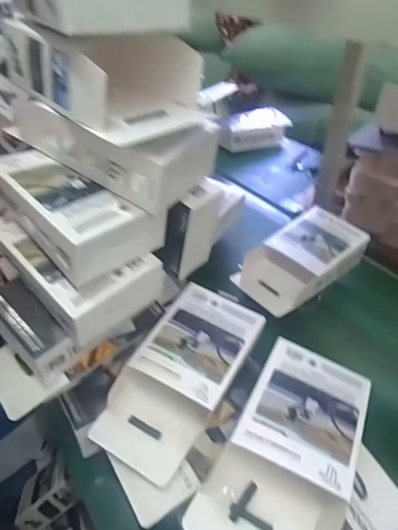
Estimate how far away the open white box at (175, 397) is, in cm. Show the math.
Opposite edges: (228, 299), (120, 461)
True size ≈ 27.5 cm
Size in the image = sqrt((228 - 120)^2 + (461 - 299)^2) = 195 px
Focal length ≈ 390 px
Distance = focal length * true size / size in the image = 390 * 27.5 / 195 = 55.0 cm
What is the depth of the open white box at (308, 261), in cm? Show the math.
Opposite edges: (249, 297), (350, 223)
True size ≈ 24.5 cm
Size in the image = sqrt((350 - 249)^2 + (297 - 223)^2) = 125 px
Distance = focal length * true size / size in the image = 390 * 24.5 / 125 = 76.4 cm
